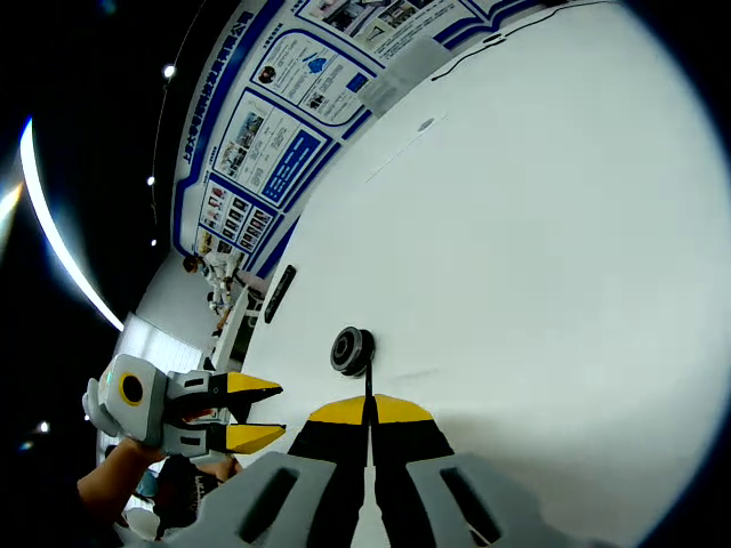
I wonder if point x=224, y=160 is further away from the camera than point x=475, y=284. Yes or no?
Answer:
yes
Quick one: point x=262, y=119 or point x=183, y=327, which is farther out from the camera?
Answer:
point x=183, y=327
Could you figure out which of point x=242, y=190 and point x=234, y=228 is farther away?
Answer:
point x=234, y=228
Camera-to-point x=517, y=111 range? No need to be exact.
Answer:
0.2 meters
